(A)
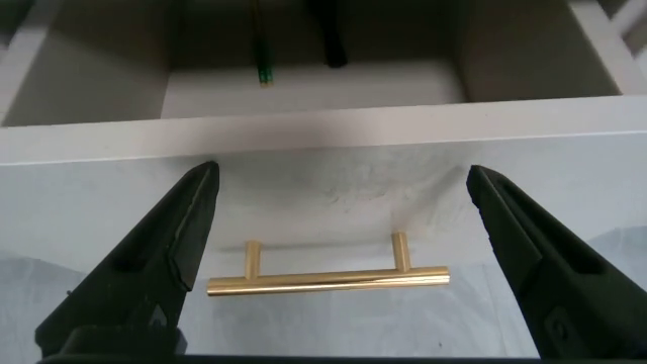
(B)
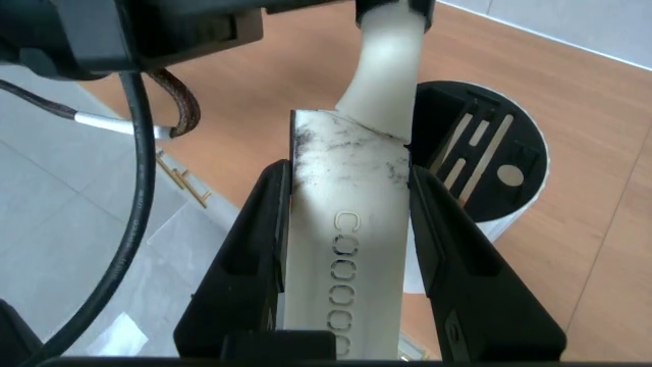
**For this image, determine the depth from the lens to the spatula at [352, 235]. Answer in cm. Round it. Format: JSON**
{"result_cm": 12}

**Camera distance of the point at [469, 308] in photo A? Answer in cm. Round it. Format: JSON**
{"result_cm": 56}

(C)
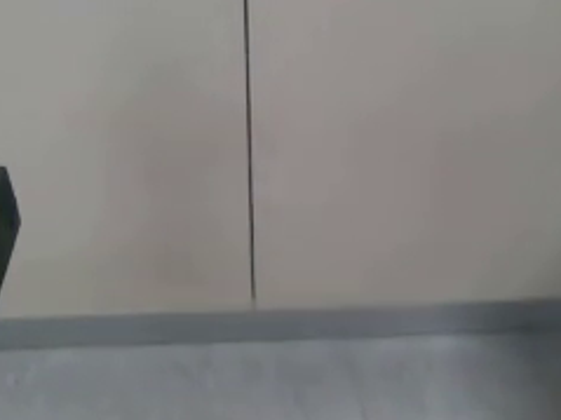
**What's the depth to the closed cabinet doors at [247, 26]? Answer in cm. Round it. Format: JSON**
{"result_cm": 63}

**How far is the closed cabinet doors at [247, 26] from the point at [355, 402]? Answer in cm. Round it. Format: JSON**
{"result_cm": 47}

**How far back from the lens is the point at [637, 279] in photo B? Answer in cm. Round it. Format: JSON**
{"result_cm": 39}

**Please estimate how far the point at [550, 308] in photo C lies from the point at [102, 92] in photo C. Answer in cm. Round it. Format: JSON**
{"result_cm": 63}

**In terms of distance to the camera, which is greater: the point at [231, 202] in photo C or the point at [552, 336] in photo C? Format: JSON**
{"result": "point at [552, 336] in photo C"}

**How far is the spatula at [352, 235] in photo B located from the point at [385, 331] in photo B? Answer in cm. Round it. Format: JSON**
{"result_cm": 4}

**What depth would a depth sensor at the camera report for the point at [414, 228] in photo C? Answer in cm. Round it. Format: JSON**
{"result_cm": 80}

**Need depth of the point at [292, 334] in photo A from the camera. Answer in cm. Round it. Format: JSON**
{"result_cm": 53}

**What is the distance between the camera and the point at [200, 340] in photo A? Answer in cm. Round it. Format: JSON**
{"result_cm": 58}

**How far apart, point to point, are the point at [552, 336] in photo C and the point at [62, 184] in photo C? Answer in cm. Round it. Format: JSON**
{"result_cm": 64}

